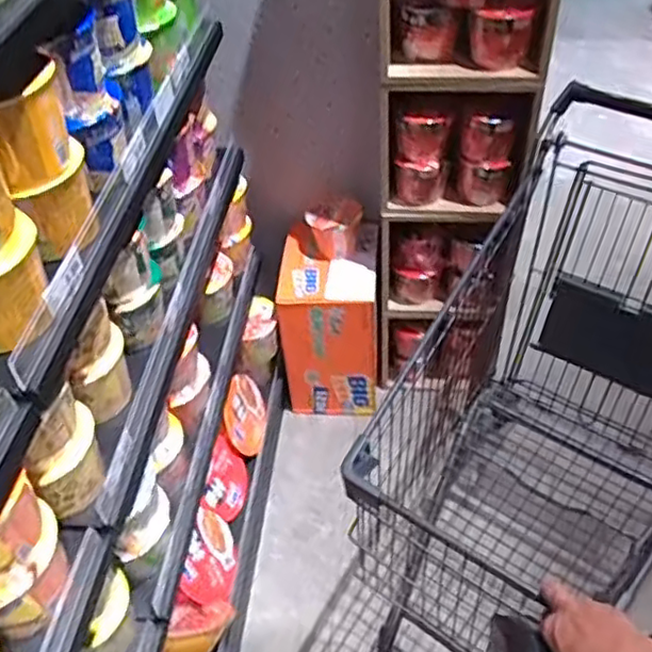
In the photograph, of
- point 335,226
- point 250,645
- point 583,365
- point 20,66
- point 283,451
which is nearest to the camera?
point 20,66

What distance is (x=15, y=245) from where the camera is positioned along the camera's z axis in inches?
26.51

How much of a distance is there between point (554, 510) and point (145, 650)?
693mm

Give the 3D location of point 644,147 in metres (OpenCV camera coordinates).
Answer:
(1.014, -0.569, 2.200)

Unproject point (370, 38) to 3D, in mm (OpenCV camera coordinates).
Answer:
(85, -550, 1323)

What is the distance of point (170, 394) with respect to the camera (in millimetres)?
1232

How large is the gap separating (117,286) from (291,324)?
67.2 cm

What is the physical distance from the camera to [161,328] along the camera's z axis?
1.077 metres

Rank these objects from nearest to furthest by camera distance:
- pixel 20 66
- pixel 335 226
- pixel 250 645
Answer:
pixel 20 66
pixel 250 645
pixel 335 226

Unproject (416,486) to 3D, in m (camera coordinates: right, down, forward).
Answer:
(0.150, 0.267, 1.148)

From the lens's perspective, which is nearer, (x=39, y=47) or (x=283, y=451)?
(x=39, y=47)

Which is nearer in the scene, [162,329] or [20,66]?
[20,66]

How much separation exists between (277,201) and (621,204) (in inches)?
30.70

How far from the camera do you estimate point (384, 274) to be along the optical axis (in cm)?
160.7

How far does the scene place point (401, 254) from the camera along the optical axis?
1.578 metres

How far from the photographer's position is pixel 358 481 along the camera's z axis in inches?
33.12

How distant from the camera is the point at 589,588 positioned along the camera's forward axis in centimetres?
105.9

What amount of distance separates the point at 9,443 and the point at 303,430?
3.949 ft

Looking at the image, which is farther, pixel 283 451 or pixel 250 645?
pixel 283 451

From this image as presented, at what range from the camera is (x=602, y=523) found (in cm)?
113.6

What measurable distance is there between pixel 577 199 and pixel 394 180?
15.80 inches

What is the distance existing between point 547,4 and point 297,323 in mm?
818

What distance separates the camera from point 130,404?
3.268 feet
